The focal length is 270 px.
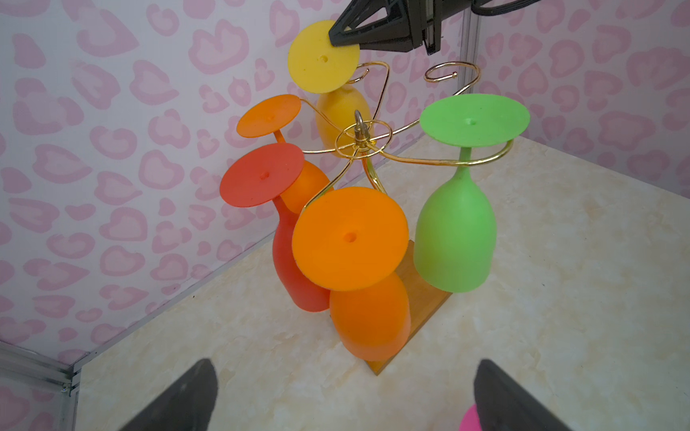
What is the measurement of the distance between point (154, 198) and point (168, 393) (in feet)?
1.78

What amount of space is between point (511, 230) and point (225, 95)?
59.5 centimetres

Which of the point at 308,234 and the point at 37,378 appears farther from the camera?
the point at 37,378

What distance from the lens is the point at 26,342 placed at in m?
0.51

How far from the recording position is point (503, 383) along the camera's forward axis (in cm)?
7.7

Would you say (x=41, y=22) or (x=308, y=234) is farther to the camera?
(x=41, y=22)

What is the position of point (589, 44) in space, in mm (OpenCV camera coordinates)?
(493, -322, 558)

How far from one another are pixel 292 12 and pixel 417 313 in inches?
21.46

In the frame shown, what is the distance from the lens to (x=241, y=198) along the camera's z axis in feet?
0.70

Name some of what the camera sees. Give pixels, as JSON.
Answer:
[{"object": "red glass", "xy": [286, 250]}]

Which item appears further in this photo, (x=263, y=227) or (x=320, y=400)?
(x=263, y=227)

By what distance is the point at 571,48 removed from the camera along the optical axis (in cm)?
58.3

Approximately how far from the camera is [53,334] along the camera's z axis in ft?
1.72

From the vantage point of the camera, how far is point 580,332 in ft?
1.30

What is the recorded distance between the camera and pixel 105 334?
58.2 centimetres

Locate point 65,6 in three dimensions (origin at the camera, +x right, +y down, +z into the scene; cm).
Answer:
(-36.6, -25.6, 35.2)

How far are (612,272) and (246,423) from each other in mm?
627

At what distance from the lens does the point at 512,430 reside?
7.3cm
